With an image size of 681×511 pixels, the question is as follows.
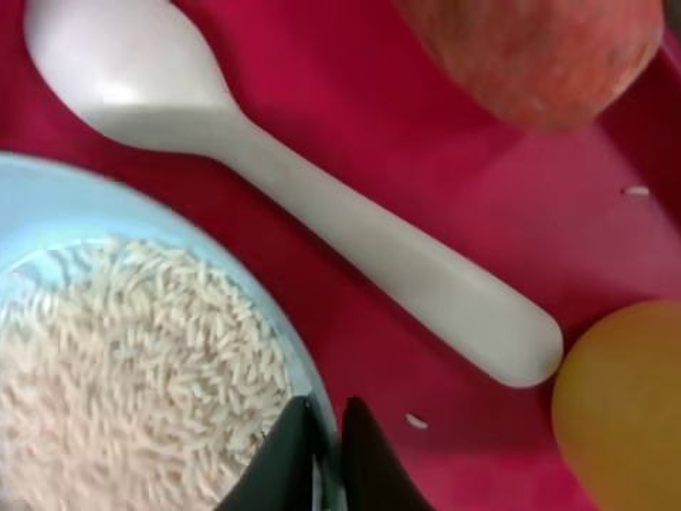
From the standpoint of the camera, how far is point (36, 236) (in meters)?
0.107

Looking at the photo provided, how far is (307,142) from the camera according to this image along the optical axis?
0.390 ft

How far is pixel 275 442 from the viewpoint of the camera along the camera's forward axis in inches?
2.82

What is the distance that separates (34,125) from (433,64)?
0.102 metres

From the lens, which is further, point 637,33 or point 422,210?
point 422,210

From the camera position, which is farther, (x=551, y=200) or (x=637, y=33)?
(x=551, y=200)

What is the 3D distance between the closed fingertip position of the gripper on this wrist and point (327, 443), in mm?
10

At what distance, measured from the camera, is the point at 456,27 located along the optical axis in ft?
0.299

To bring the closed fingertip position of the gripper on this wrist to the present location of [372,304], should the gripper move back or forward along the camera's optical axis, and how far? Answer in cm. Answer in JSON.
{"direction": "forward", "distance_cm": 3.0}

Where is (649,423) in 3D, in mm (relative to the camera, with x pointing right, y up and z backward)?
(62, -34, -92)

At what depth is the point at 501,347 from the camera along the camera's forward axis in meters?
0.123

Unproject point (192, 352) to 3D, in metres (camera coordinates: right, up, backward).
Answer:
(-0.036, -0.023, -0.110)

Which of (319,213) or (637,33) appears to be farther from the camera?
(319,213)

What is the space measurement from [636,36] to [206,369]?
0.113 meters

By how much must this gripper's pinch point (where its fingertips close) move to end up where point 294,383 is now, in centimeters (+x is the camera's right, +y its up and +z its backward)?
(-0.8, 0.4, -1.2)

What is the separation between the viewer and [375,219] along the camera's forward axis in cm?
11.8

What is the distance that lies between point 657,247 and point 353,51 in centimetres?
9.9

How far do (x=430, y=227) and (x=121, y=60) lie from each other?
0.284 ft

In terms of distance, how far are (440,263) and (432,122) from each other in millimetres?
37

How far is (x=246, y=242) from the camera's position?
0.121 metres

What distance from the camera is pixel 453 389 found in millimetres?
130

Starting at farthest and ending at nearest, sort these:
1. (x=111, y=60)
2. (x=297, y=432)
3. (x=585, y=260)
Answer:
(x=585, y=260) > (x=111, y=60) > (x=297, y=432)

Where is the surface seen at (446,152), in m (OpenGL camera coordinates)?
(0.028, 0.027, -0.121)

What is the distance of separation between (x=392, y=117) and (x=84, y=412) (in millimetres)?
107

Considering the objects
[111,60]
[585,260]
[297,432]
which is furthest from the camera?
[585,260]

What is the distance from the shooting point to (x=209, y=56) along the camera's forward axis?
10.9cm

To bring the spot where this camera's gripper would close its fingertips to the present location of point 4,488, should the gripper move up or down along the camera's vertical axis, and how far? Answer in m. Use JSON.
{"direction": "down", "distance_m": 0.026}
